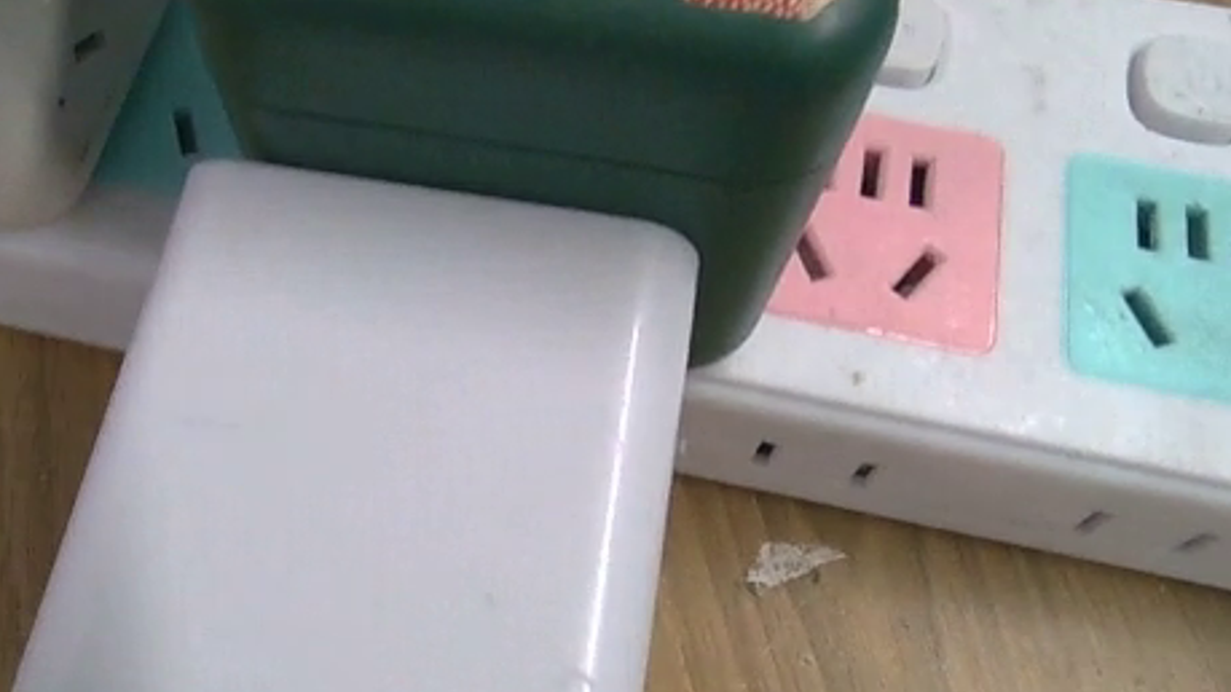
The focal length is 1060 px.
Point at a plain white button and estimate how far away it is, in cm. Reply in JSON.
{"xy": [1189, 84], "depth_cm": 14.1}
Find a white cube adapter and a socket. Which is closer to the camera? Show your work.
White cube adapter: at (360, 545), depth ≈ 8.3 cm
Socket: at (1202, 277), depth ≈ 13.0 cm
Depths: 8.3 < 13.0
Answer: white cube adapter
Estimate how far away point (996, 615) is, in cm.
14.4
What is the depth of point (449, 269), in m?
0.092
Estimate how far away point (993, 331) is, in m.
0.127
